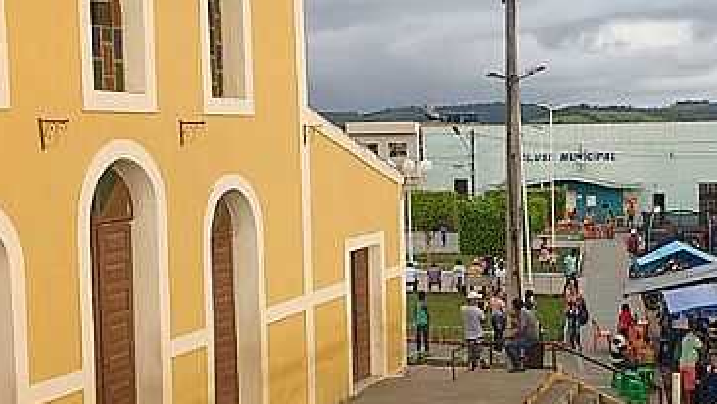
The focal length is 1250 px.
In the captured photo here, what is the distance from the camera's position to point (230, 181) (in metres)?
14.9

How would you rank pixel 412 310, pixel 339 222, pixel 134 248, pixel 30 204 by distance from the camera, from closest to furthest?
pixel 30 204 → pixel 134 248 → pixel 339 222 → pixel 412 310

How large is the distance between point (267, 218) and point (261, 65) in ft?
6.24

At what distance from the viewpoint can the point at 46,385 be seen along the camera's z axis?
1140cm

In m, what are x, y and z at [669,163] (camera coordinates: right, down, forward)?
(17.76, -2.23, 70.30)

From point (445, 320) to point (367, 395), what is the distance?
44.5 ft

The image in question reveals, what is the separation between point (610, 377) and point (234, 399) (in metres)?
9.64

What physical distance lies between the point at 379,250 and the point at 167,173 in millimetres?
6709

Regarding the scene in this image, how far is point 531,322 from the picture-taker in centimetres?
2077

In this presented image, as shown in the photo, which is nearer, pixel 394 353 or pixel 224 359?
pixel 224 359

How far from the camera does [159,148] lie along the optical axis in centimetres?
1340

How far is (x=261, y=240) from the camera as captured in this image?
15.7 metres

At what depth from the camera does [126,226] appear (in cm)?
1320

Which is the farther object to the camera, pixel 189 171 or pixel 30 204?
pixel 189 171

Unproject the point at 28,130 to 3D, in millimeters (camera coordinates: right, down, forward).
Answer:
(-2799, -604, 11206)

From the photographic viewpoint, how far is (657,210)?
58521 millimetres

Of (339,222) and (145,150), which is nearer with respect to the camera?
(145,150)

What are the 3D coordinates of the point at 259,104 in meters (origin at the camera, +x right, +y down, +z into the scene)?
(-1.20, -1.19, 15.79)

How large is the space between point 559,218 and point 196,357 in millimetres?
49111

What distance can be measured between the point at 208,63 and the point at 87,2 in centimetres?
264

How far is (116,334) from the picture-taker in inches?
513

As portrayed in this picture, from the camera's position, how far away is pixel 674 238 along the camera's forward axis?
45.0 metres

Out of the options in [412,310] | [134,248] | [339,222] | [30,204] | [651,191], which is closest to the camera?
[30,204]
